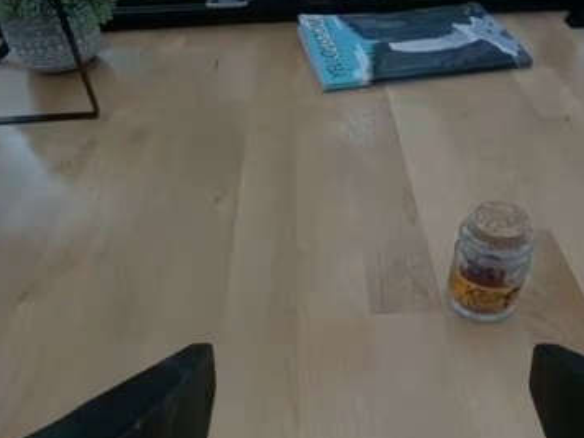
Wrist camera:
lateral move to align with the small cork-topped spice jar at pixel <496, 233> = right: 7 cm
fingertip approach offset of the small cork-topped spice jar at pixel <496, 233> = 16 cm
